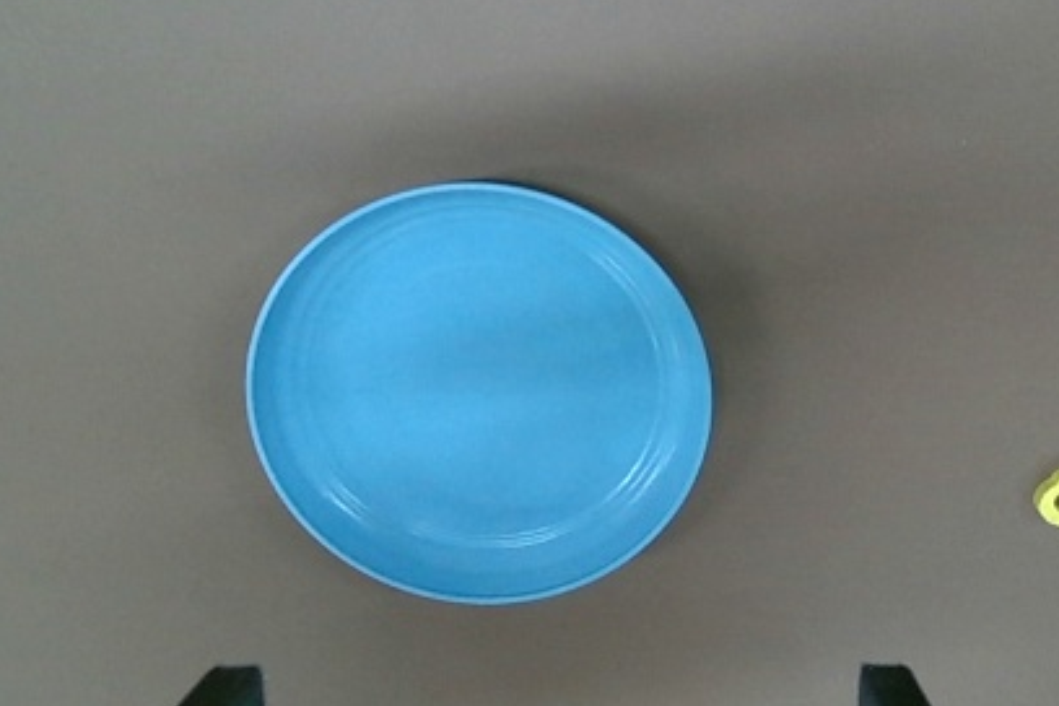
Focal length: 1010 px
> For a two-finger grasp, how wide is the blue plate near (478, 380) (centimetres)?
19.6 cm
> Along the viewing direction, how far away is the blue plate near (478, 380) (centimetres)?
44.5 cm
